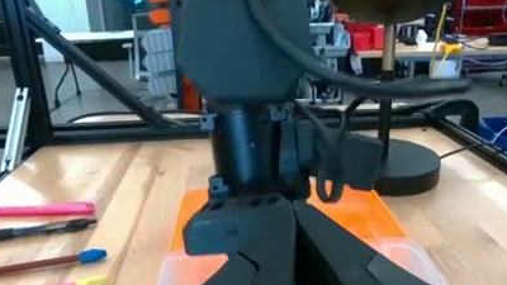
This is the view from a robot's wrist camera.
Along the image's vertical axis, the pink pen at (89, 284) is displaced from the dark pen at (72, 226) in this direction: down.
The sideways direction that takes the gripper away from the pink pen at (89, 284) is right.
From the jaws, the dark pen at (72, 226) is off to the left as seen in the photo.
